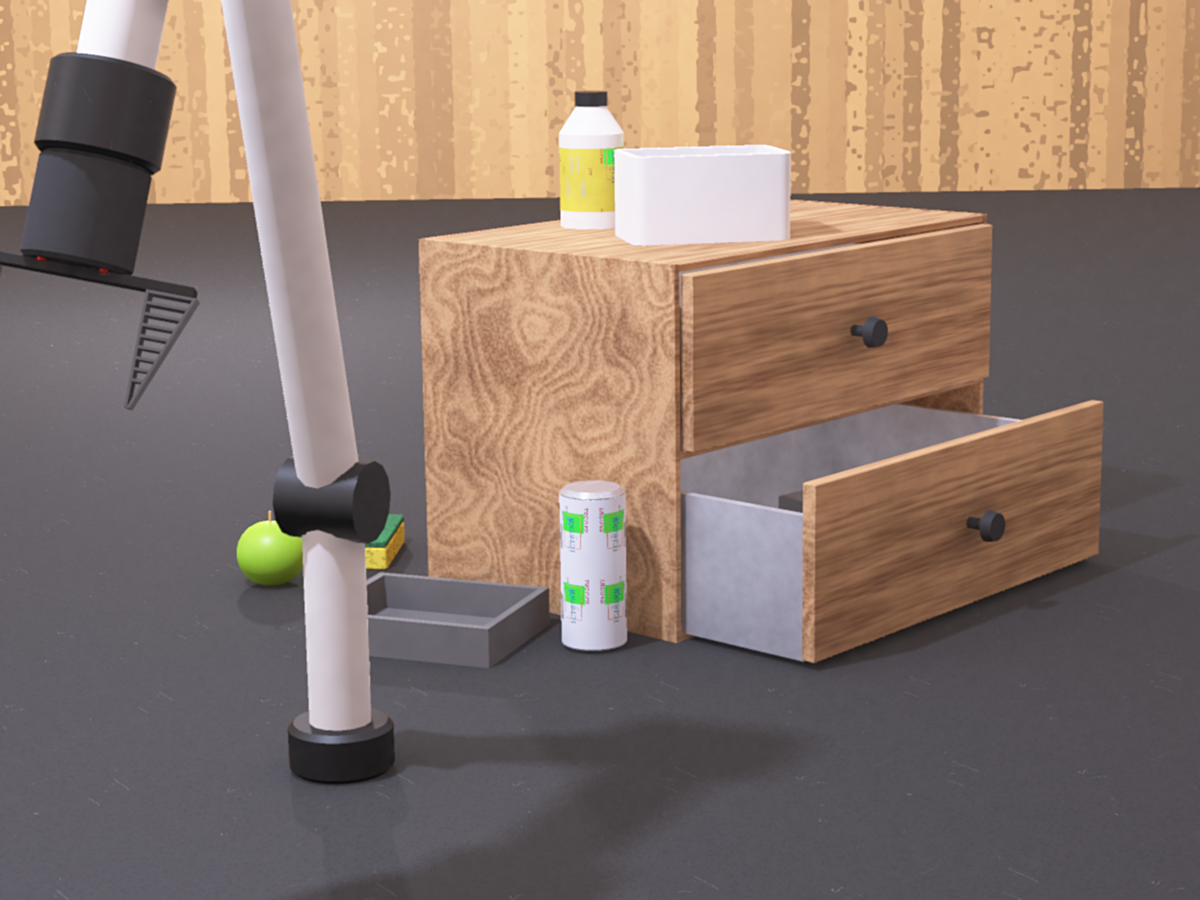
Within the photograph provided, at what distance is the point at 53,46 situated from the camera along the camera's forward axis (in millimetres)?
5367

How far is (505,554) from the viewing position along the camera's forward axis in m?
2.009

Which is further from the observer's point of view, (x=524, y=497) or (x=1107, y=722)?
(x=524, y=497)

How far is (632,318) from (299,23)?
12.110 feet

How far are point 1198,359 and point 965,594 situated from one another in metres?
1.343

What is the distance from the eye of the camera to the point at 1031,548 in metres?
2.032

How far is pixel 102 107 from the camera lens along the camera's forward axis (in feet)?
4.053

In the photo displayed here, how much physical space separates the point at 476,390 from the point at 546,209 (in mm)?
3243

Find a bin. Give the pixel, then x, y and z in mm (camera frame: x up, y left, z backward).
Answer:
(702, 194), at (218, -87, -1958)

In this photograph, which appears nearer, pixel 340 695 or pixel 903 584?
pixel 340 695

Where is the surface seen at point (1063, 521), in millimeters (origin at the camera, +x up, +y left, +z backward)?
(-64, -417, -2068)

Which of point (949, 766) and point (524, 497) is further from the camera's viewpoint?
point (524, 497)

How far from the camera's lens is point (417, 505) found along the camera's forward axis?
238.1 cm

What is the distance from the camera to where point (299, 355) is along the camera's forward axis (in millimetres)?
1502

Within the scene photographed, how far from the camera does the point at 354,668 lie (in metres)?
1.574

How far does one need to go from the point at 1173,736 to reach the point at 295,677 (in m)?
0.672

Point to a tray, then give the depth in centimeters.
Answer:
(451, 606), 197.1 centimeters

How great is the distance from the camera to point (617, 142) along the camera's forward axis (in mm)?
2076

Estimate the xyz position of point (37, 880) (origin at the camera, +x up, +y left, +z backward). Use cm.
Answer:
(-26.5, 34.7, -141.6)
